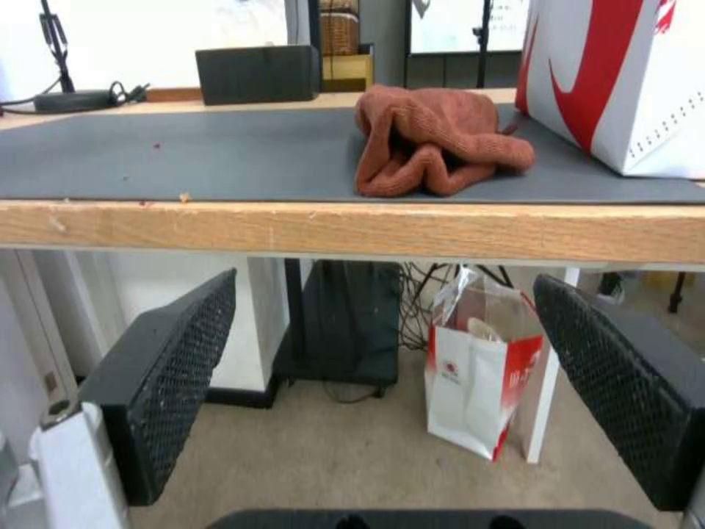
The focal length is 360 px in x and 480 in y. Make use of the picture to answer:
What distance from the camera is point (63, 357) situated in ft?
3.59

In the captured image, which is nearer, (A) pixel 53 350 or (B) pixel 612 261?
(B) pixel 612 261

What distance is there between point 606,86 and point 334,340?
1.15m

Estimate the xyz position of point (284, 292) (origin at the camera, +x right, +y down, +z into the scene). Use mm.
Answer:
(-260, 60, 1377)

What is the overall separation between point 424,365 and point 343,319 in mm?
339

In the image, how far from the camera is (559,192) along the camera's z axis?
224 millimetres

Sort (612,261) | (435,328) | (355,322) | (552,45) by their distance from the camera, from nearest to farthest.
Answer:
(612,261)
(552,45)
(435,328)
(355,322)

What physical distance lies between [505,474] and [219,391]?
0.93 meters

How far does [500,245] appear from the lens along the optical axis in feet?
0.70

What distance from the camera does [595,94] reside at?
0.27m

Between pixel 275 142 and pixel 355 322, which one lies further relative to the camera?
pixel 355 322

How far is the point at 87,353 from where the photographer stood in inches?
48.83

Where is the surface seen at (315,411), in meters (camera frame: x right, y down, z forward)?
(-0.125, 0.354, 1.207)

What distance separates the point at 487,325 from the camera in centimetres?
112.2

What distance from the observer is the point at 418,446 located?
1097 millimetres

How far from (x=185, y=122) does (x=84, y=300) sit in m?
0.79

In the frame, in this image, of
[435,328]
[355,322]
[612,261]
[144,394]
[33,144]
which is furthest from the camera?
[355,322]

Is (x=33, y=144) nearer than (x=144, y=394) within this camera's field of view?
No

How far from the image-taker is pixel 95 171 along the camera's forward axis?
31.5 cm

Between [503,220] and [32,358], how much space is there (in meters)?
1.31

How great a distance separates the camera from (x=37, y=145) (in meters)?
0.43

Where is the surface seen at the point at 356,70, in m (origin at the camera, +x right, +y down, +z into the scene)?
(0.025, -0.955, 2.263)

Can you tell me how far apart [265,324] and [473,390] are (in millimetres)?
674
